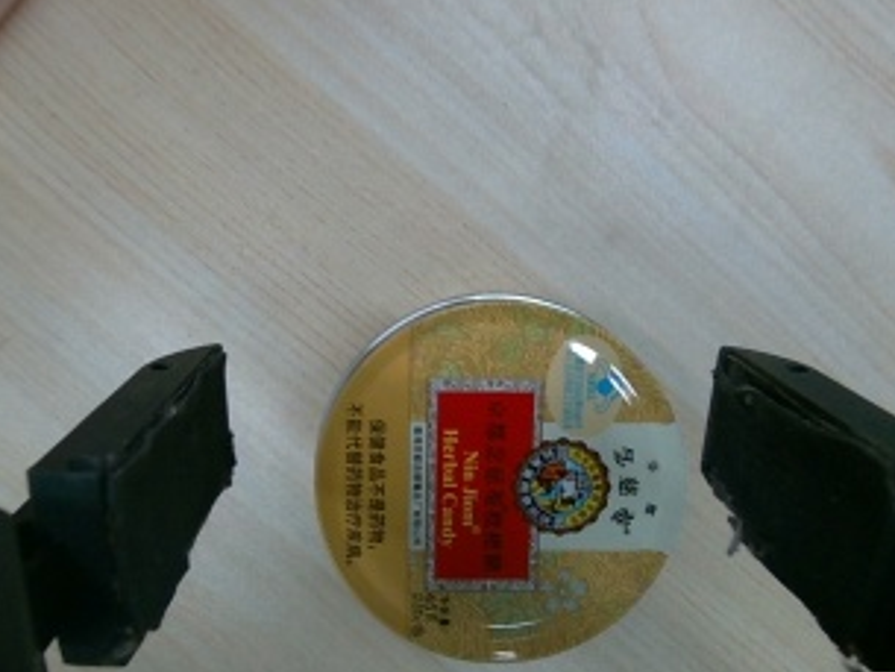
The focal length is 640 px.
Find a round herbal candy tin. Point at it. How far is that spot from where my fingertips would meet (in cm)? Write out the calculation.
Where the fingertips would meet: at (460, 376), depth ≈ 11.2 cm
Round herbal candy tin: at (503, 465), depth ≈ 11.8 cm
Ahead = object depth − fingertip depth = 11.8 − 11.2 = 0.6 cm
Right of the fingertips ≈ 0.8 cm
Down from the fingertips ≈ 1.7 cm
Straight-line distance = √(ahead² + right² + down²) = √(0.6² + 0.8² + 1.7²) = 2.0 cm
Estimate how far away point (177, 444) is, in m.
0.077
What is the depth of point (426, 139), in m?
0.137
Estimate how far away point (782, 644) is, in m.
0.147
